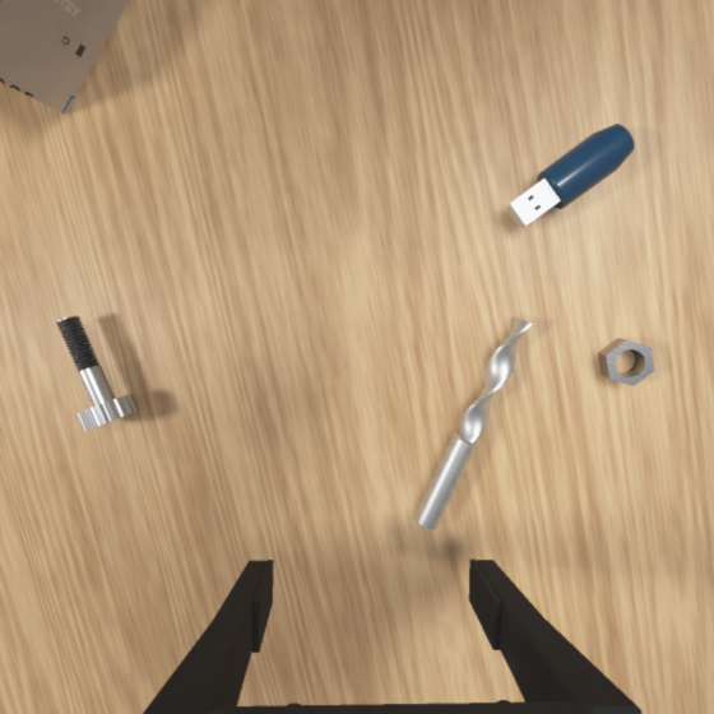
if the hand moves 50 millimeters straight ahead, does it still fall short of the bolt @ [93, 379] no
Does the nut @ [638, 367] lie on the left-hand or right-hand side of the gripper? right
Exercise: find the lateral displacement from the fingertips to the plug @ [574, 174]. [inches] 2.2 inches to the right
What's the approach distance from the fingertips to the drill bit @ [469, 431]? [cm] 1.1 centimeters
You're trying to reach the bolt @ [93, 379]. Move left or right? left
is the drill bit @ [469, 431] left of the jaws no
